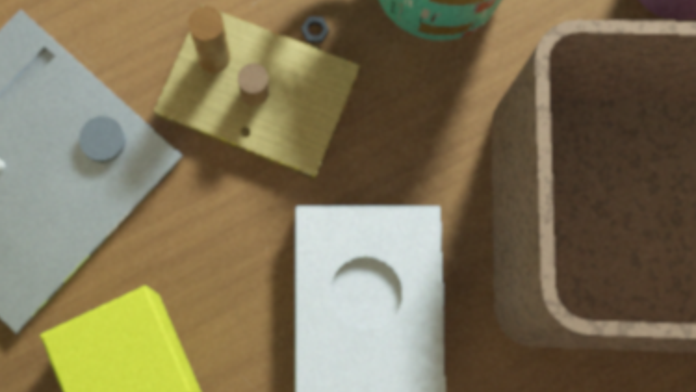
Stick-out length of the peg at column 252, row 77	27mm
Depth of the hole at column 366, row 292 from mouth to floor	6mm
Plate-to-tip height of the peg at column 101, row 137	8mm
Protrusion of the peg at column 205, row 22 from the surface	58mm
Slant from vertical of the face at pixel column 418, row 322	90 deg
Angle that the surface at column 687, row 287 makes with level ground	0 deg
